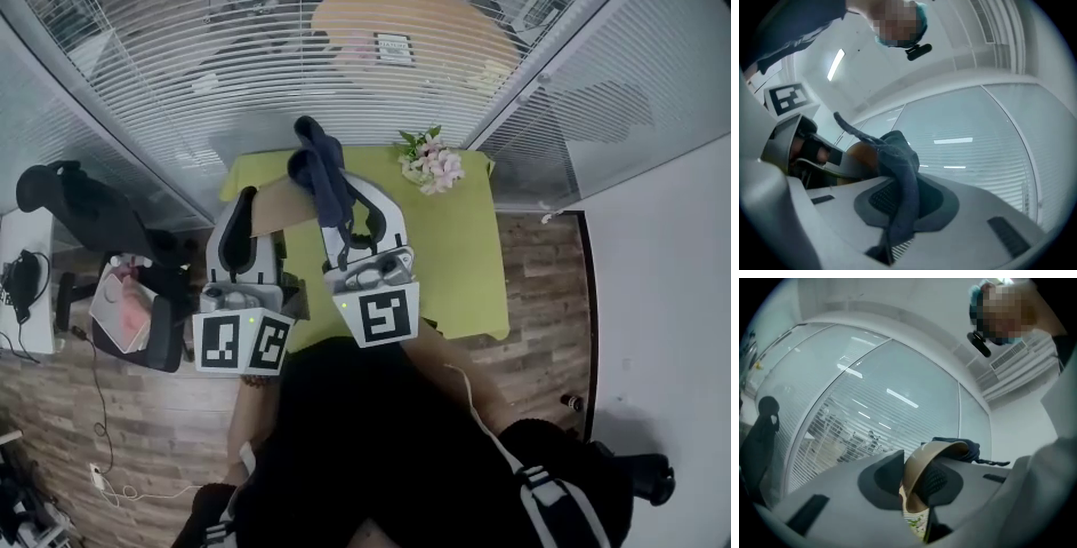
Input: what is distance of the spot at pixel (880,110) to the camera
No need to be exact.
Output: 1612 mm
Input: How far is the spot at pixel (970,145) from where the picture was taken? No need to be exact.
Output: 394 mm
Input: What's the distance from my viewpoint to the spot at pixel (939,171)? No need to be exact.
Output: 391 mm
Input: Estimate the distance from the camera to the spot at pixel (873,95). No need to be exact.
Output: 2396 mm
Input: How far away does the spot at pixel (959,82) sit from the point where this was shot? No need to be exact.
Output: 894 mm
